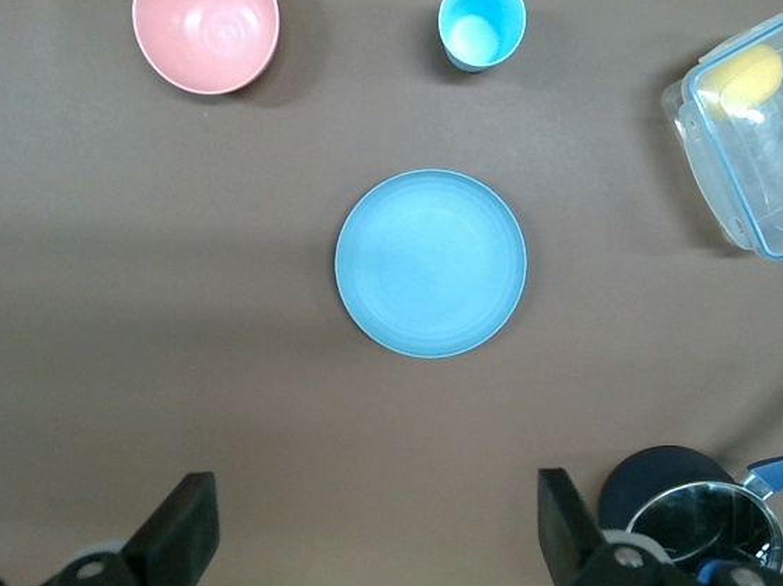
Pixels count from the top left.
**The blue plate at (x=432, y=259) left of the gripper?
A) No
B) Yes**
A) No

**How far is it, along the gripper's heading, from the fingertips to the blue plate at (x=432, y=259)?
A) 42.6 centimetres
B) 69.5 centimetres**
A) 42.6 centimetres

